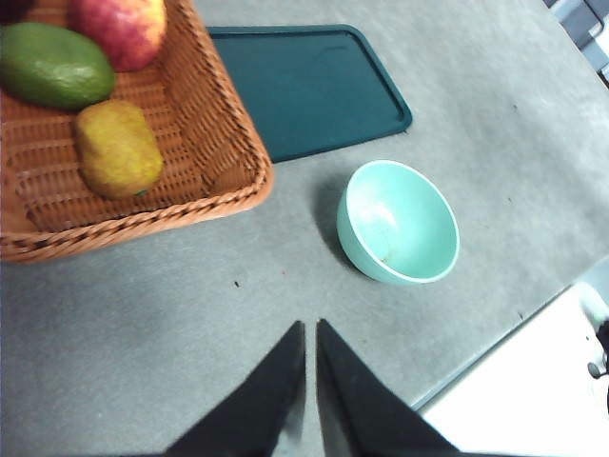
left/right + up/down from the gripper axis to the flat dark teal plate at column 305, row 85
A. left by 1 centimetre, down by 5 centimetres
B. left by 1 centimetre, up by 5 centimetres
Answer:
B
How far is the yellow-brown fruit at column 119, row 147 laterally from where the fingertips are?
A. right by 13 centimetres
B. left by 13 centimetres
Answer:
B
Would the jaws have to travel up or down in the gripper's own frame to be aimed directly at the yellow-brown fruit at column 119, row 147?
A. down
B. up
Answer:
B
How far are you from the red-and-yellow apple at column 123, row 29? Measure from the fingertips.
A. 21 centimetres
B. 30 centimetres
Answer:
B
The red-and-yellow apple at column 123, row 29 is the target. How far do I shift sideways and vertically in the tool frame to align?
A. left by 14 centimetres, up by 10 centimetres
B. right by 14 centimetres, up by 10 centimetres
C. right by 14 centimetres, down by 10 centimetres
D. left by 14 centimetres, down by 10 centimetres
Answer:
A
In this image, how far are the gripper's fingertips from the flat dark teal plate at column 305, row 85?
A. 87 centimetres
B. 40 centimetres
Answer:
B
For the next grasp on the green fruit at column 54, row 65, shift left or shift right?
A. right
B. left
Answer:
B
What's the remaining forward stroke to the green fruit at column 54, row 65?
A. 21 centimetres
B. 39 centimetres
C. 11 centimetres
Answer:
A
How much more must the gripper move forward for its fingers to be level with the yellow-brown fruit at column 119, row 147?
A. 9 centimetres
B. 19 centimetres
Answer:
B
